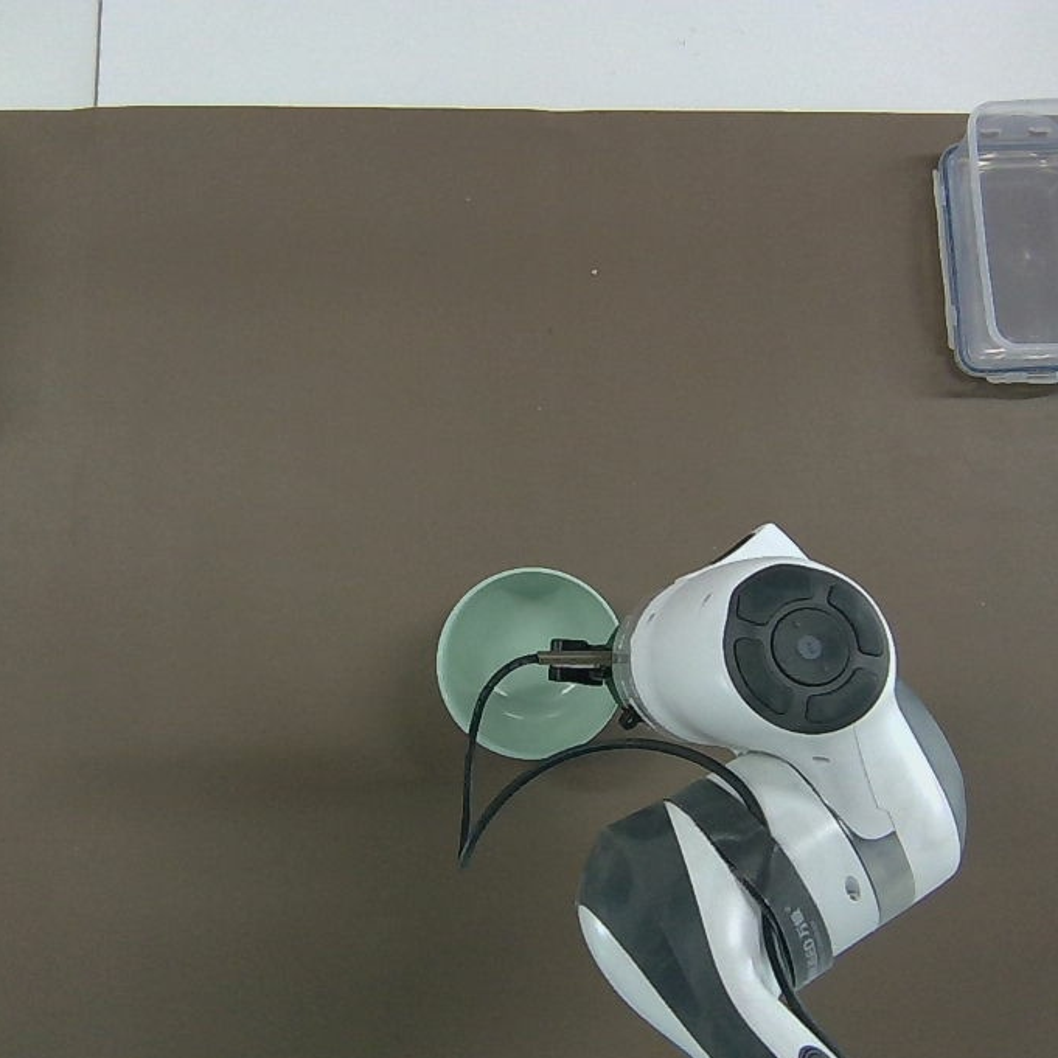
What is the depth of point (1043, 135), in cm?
88.9
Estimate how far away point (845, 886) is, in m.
0.45
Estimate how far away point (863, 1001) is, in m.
0.82
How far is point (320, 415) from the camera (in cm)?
87.8
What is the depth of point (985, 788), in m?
0.83
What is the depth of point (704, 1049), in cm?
42.2
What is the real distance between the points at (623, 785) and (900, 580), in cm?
27.6
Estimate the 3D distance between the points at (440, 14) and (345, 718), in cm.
60.3
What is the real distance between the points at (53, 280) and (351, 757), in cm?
46.6
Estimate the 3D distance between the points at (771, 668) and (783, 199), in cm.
59.2
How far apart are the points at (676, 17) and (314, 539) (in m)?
0.54
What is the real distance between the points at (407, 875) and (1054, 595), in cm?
55.9
